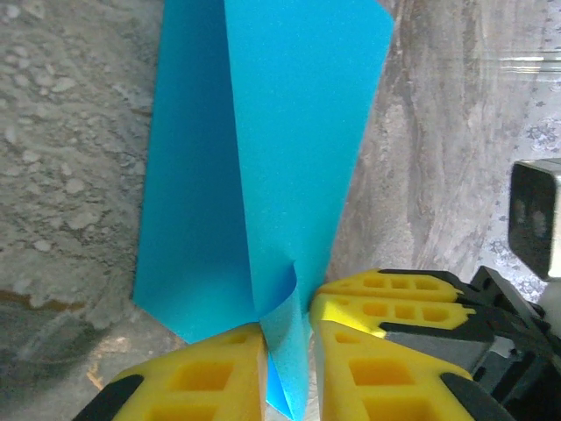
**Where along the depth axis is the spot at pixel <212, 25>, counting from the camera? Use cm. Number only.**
8.3

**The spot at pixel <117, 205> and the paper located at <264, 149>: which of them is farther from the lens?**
paper located at <264, 149>

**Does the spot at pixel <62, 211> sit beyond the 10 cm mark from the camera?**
No.

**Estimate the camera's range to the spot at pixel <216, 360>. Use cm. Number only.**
7.0

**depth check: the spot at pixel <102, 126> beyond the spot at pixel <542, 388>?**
No.

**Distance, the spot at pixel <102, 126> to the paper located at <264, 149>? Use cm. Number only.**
5.0

